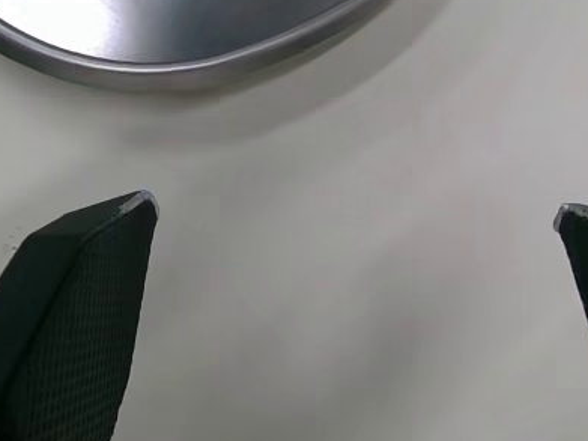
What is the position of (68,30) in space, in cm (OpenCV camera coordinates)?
(-6.2, -5.2, 15.7)

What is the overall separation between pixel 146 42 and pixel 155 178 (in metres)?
0.04

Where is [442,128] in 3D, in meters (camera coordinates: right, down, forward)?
(0.044, -0.027, 0.172)

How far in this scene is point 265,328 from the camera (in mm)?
145

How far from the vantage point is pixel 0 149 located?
15.0 centimetres

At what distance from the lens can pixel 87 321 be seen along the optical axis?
72mm

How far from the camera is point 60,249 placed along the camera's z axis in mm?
72

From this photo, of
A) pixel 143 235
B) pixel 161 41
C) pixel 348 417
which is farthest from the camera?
pixel 161 41

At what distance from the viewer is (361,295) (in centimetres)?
15.4

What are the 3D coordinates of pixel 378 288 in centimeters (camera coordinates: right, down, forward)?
(2.2, 1.8, 15.5)

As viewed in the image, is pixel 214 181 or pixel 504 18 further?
pixel 504 18

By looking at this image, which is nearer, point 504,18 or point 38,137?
point 38,137

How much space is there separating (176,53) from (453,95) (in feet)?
0.27

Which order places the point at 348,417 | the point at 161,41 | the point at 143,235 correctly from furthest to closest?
the point at 161,41, the point at 348,417, the point at 143,235

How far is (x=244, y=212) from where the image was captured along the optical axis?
6.14 inches

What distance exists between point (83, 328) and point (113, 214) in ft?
0.06

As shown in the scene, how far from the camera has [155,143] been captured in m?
0.16

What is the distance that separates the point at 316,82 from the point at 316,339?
0.07m

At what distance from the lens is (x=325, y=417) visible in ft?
0.45

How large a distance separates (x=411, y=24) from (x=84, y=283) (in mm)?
140

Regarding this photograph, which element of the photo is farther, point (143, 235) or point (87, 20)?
point (87, 20)

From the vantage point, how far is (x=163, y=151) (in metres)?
0.16
